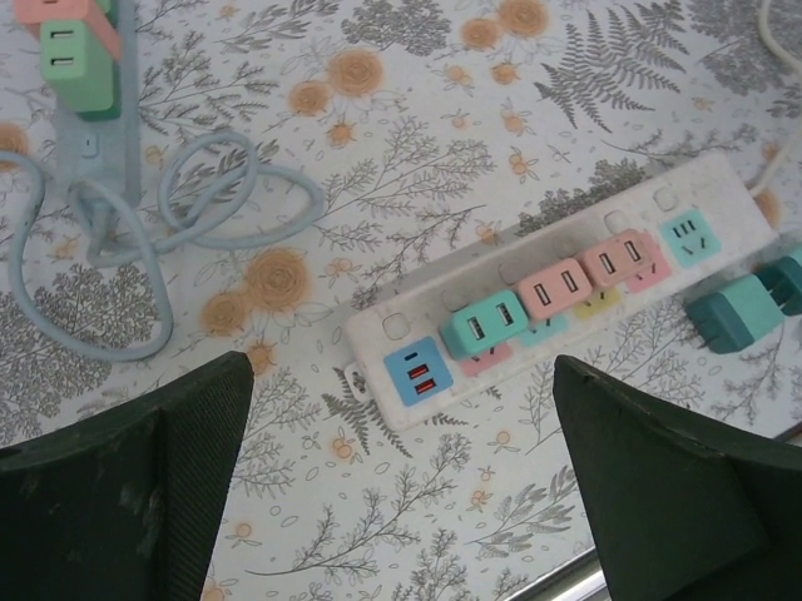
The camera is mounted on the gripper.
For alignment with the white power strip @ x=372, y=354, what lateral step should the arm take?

left: 1.7 cm

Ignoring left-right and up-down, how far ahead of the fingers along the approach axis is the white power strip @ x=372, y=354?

8.9 cm

